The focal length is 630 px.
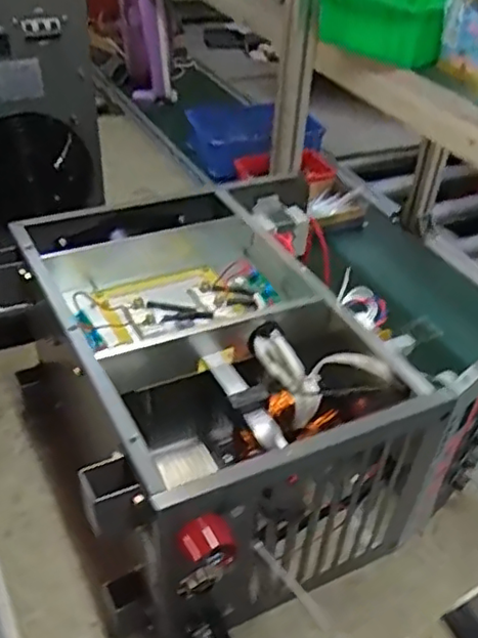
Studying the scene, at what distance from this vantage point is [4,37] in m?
0.996

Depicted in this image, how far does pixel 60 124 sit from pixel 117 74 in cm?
117.5

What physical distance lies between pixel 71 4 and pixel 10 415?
0.603m

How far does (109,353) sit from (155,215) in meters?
0.306

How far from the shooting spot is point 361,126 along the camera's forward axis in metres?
1.653

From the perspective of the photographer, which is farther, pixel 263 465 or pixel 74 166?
pixel 74 166

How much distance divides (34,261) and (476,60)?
1.970 feet

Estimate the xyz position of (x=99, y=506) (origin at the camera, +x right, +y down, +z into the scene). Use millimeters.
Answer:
(-112, 151, 489)

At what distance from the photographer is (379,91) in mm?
977

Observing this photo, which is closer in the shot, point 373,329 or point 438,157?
point 373,329

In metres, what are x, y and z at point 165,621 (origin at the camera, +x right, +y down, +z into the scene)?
(-0.075, 0.304, 0.594)

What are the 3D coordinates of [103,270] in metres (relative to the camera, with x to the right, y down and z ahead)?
(-0.172, -0.056, 0.824)

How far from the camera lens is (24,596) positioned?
0.663 m

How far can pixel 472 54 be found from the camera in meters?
0.864

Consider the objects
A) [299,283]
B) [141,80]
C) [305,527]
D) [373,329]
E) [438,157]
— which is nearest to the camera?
[305,527]

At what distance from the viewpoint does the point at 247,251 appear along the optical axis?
2.875 ft

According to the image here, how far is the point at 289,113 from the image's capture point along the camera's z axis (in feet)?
3.675

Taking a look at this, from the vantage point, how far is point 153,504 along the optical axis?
46.1cm

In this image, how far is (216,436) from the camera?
762 mm

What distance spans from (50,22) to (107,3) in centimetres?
167.6

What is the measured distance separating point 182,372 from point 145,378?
0.132ft

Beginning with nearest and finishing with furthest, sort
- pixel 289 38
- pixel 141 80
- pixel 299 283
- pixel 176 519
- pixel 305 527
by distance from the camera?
pixel 176 519 → pixel 305 527 → pixel 299 283 → pixel 289 38 → pixel 141 80

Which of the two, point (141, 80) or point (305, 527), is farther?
point (141, 80)
